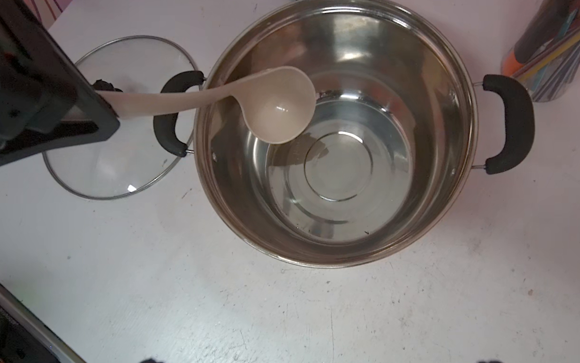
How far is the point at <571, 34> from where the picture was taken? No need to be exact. Approximately 11 inches
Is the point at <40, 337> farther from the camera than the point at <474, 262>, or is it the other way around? The point at <40, 337>
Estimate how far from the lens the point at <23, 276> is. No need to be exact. Approximately 18 inches
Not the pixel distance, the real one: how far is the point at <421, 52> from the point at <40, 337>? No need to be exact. Approximately 22 inches
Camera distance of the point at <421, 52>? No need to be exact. Approximately 12 inches
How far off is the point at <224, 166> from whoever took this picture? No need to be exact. Approximately 14 inches
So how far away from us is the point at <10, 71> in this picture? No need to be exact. Approximately 4 inches
